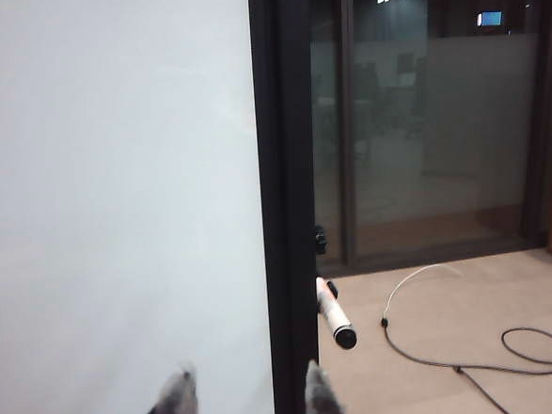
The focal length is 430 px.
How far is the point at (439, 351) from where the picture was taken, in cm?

about 164 centimeters

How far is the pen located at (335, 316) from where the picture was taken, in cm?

about 31 centimeters

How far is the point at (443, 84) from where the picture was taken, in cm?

about 203 centimeters

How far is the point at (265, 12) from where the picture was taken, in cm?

about 28 centimeters

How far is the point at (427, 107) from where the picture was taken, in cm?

about 204 centimeters

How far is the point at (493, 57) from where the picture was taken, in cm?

about 206 centimeters

